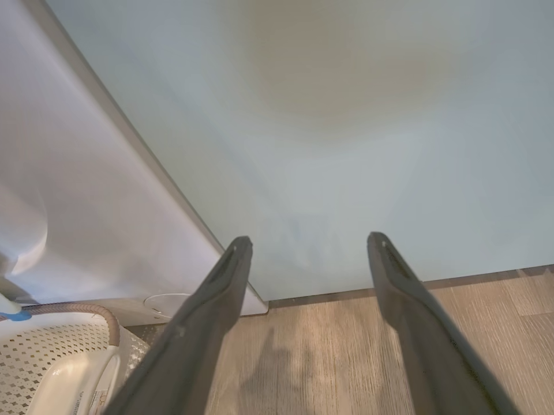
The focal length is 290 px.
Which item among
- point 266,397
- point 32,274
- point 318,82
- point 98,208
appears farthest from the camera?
point 266,397

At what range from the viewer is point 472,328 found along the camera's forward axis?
1.247 feet

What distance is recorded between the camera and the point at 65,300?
0.416m

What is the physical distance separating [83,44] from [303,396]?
0.446 metres

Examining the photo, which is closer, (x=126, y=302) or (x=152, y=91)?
(x=152, y=91)

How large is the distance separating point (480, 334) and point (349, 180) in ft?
1.156

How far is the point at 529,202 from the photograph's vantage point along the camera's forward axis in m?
0.233

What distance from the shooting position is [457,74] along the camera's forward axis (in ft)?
0.488

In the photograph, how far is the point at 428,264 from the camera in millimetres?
329

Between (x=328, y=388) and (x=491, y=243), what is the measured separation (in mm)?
292

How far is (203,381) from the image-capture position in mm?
69

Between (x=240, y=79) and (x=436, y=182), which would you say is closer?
(x=240, y=79)

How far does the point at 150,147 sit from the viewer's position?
0.674 ft

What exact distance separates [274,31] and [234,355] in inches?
18.09

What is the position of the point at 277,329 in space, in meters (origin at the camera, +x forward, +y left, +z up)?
(0.461, -0.002, -0.201)

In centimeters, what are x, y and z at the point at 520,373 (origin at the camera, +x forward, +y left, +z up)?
(32.8, -32.4, -22.4)

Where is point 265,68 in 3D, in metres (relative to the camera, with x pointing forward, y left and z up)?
(0.154, 0.006, 0.076)

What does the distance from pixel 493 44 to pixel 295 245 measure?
0.745 ft

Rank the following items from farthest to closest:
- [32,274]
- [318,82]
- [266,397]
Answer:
1. [266,397]
2. [32,274]
3. [318,82]

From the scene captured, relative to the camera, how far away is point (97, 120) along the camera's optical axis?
7.41 inches

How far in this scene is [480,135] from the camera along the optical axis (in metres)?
0.180

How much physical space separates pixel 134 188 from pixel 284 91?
146mm
